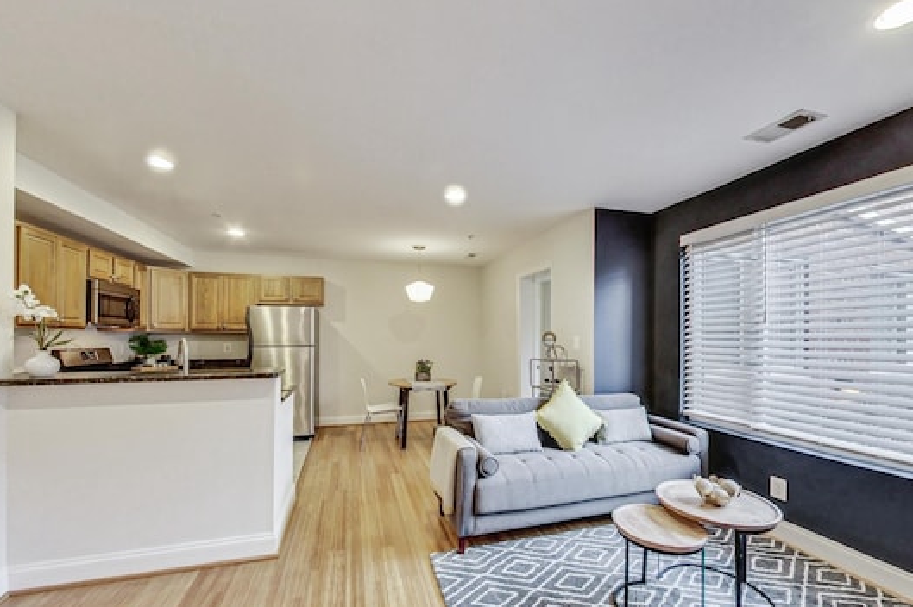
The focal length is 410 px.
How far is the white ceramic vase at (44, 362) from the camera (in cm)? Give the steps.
Edges: (23, 365), (60, 365)
True span ≈ 20.2 cm
Span in the image = 60 − 23 = 37 px
Depth = focal length × true span ÷ span in the image = 410 × 20.2 ÷ 37 = 223.8 cm
